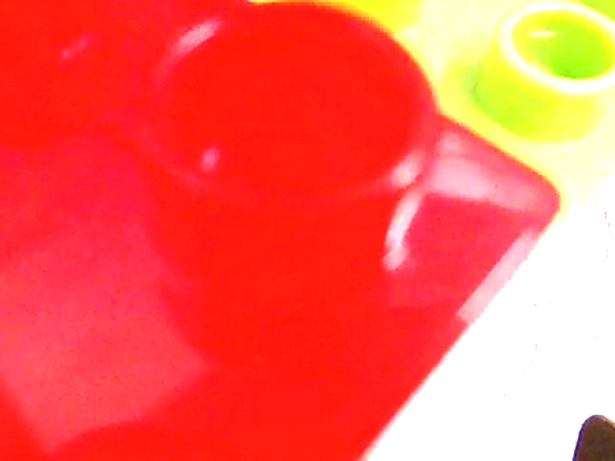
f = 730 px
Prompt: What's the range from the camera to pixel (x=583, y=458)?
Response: Approximately 99 mm.

